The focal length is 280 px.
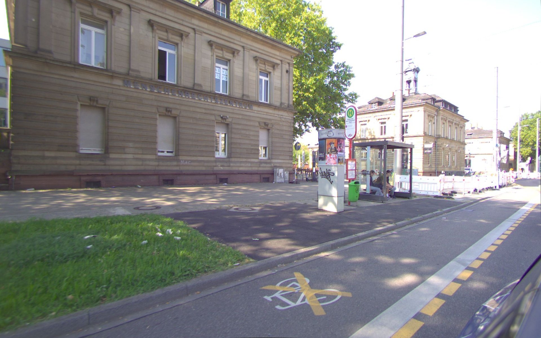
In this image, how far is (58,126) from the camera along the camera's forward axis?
1190cm

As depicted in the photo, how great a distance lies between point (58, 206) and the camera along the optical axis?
8035 mm

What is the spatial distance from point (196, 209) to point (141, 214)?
65.8 inches

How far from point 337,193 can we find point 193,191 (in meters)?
6.89

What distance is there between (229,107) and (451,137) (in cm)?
4135

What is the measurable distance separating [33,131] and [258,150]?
592 inches

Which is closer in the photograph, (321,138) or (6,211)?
(6,211)

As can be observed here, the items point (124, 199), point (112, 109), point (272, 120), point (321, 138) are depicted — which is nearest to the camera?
point (124, 199)

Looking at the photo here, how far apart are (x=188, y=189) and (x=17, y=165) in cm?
665

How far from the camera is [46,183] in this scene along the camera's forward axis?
11.6 metres

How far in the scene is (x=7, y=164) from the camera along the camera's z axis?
35.9 ft

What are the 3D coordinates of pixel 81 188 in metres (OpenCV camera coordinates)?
(-8.13, 0.94, 12.25)

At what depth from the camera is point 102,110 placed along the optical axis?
13.2 meters

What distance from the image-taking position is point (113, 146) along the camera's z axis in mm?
13287

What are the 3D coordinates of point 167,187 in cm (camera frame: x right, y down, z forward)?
(-486, 103, 1367)

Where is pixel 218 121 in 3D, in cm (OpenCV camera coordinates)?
(-298, -262, 1736)

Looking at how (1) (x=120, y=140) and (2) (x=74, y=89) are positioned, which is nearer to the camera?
(2) (x=74, y=89)

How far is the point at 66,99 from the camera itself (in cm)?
1210

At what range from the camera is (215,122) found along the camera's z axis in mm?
16929

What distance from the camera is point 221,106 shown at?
17.1 metres

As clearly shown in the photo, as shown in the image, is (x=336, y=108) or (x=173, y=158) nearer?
(x=173, y=158)

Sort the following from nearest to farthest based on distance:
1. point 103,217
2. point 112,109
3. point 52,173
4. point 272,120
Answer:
point 103,217, point 52,173, point 112,109, point 272,120

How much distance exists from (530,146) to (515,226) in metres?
92.5
